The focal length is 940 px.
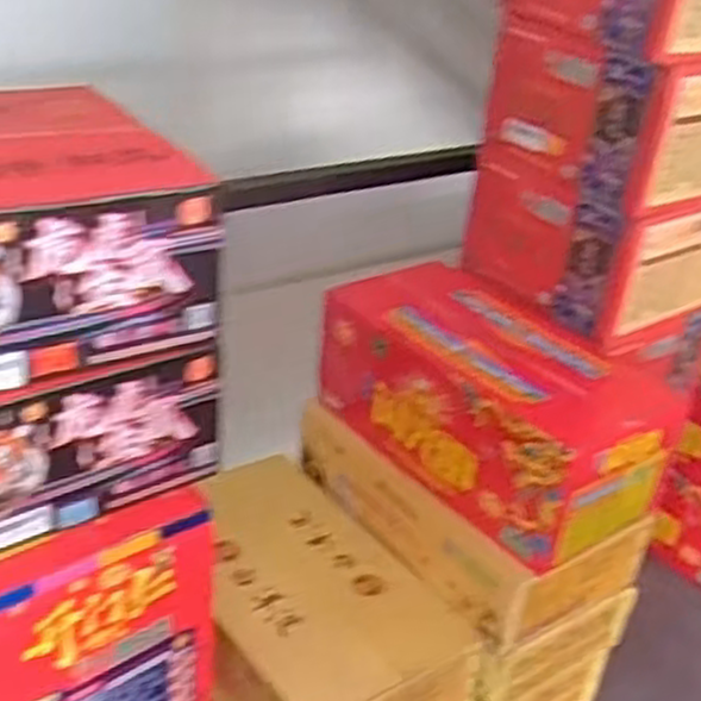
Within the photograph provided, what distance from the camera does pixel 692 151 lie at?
1469mm

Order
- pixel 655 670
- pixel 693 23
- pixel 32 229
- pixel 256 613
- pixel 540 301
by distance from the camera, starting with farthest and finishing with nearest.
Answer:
pixel 655 670 → pixel 540 301 → pixel 256 613 → pixel 693 23 → pixel 32 229

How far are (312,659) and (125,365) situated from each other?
2.233ft

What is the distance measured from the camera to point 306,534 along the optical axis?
5.630 ft

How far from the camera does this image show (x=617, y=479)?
1430 mm

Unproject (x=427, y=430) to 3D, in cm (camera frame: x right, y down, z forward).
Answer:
(13.0, 13.4, 158.1)

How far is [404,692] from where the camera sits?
143.1cm

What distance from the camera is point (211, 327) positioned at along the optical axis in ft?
3.503

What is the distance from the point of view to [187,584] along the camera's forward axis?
116.9 cm

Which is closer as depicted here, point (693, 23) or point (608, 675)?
point (693, 23)

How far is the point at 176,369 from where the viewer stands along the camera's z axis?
42.31 inches

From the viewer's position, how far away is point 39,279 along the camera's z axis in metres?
0.926

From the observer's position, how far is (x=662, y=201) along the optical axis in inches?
58.59

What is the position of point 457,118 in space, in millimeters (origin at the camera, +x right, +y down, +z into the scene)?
(317, -684, 2814)

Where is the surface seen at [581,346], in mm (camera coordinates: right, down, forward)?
(395, -6, 1610)

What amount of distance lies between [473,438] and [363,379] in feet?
0.884

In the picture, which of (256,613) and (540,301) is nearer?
(256,613)

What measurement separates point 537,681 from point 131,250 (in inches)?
43.98

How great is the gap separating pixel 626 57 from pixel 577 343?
1.593 feet

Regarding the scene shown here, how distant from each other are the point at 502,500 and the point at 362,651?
33.3 cm

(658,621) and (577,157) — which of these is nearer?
(577,157)

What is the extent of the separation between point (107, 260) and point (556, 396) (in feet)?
2.588

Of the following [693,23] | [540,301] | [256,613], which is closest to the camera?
[693,23]
